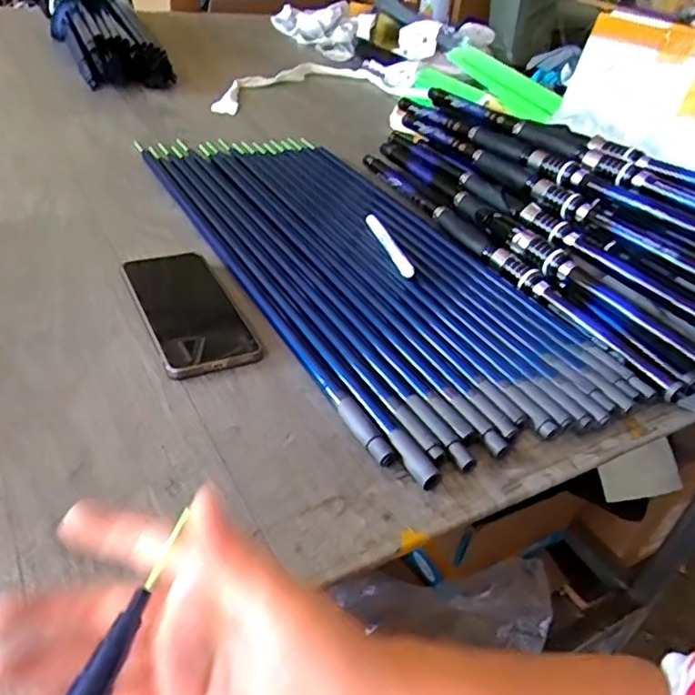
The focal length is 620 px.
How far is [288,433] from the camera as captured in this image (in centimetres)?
42.7

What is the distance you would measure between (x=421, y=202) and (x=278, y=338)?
331 mm

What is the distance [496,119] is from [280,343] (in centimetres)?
45.8

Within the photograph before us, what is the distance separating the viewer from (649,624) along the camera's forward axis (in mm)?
1267

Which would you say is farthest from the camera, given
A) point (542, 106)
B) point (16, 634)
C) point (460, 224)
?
point (542, 106)

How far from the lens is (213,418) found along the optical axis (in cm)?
43.3

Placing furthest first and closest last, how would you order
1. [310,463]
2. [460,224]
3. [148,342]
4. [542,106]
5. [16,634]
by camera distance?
[542,106]
[460,224]
[148,342]
[310,463]
[16,634]

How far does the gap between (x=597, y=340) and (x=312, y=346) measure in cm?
25.4

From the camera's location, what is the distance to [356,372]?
0.475m

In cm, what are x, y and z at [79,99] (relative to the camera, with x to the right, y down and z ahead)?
(-40.6, -37.6, 93.8)

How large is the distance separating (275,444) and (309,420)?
0.034 meters

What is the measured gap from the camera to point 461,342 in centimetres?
53.3

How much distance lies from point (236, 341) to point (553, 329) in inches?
11.23

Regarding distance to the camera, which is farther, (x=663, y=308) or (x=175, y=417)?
(x=663, y=308)

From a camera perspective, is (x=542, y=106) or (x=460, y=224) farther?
(x=542, y=106)

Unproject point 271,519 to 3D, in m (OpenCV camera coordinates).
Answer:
(-0.045, 0.103, 0.369)

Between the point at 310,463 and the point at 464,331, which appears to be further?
the point at 464,331

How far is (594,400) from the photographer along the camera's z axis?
0.482m

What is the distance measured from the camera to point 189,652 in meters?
0.258

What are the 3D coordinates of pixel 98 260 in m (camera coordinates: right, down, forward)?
(-0.234, -0.082, 0.582)

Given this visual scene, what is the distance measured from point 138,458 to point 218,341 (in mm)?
127

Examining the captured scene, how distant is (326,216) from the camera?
2.274ft

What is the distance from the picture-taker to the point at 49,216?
2.104 ft
